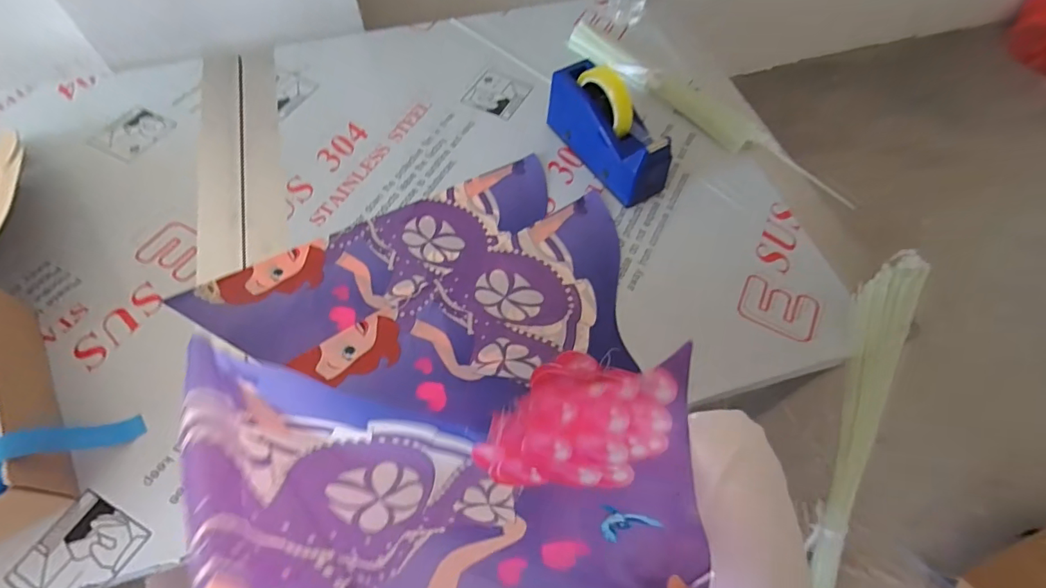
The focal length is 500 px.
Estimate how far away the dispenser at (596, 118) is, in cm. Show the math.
Endpoints: (553, 72), (663, 189)
Actual size ≈ 22.7 cm
Apparent size = sqrt((663 - 553)^2 + (189 - 72)^2) = 161 px
Depth = focal length * actual size / apparent size = 500 * 22.7 / 161 = 70.5 cm
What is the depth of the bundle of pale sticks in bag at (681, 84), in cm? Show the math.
Endpoints: (575, 23), (766, 145)
Actual size ≈ 37.9 cm
Apparent size = sqrt((766 - 575)^2 + (145 - 23)^2) = 227 px
Depth = focal length * actual size / apparent size = 500 * 37.9 / 227 = 83.5 cm
